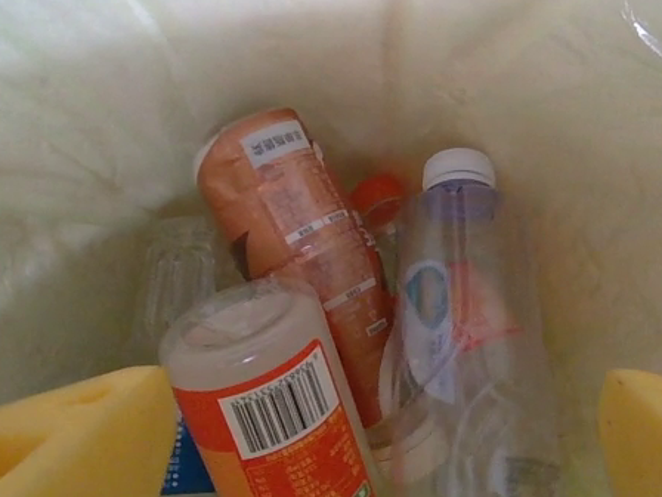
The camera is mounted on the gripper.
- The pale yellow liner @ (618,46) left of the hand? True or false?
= False.
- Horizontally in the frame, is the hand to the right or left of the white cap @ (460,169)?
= left
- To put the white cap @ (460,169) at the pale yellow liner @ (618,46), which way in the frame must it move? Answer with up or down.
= up
